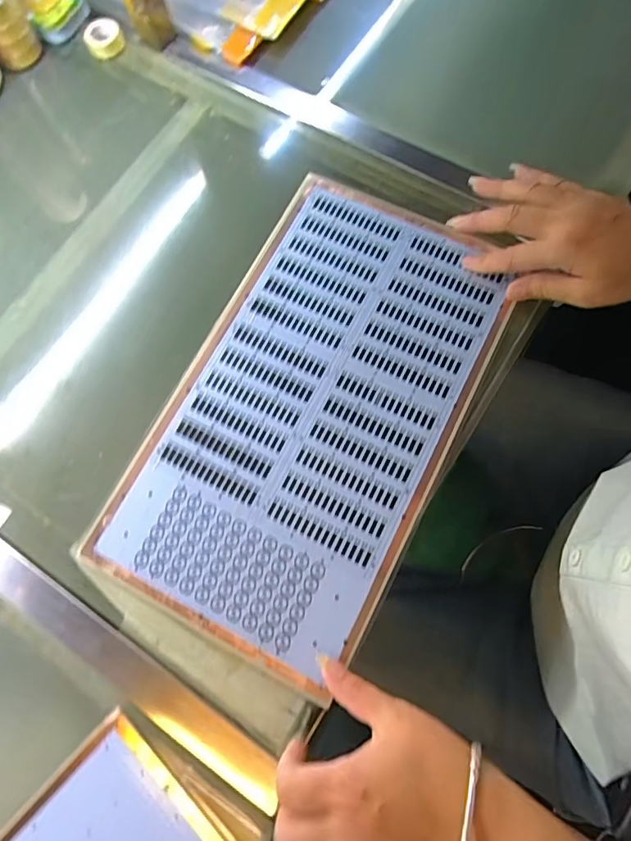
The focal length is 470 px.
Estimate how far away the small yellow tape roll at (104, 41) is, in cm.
50.7
